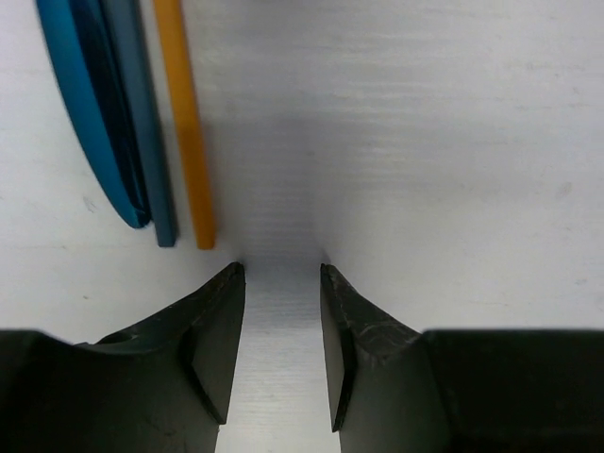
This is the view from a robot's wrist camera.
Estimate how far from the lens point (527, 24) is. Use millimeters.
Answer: Estimated at 96 mm.
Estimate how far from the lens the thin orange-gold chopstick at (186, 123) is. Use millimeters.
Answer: Estimated at 110 mm.
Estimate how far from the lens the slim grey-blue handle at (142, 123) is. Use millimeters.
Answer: Estimated at 108 mm.
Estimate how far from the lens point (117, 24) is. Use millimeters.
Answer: Estimated at 93 mm.
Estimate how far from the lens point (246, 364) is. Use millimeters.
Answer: Estimated at 192 mm.
